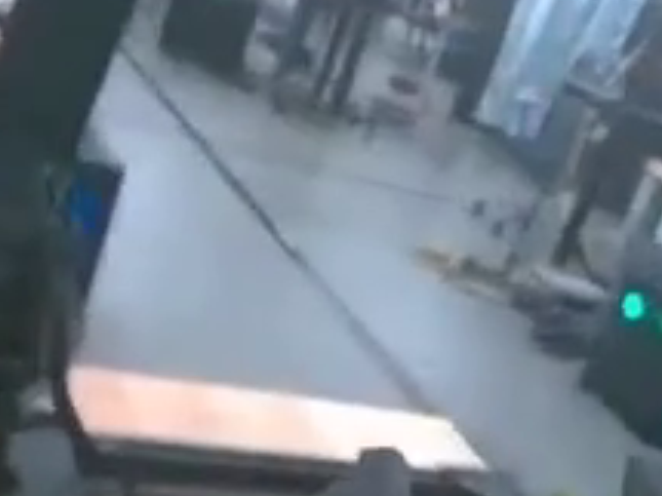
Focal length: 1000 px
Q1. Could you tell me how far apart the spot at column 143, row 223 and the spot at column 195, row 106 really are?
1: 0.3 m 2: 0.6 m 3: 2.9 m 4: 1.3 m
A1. 4

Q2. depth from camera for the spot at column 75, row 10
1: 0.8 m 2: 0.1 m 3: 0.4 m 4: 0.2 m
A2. 3

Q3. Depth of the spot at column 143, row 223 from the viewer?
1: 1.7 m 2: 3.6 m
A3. 2

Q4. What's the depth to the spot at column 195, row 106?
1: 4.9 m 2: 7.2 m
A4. 1

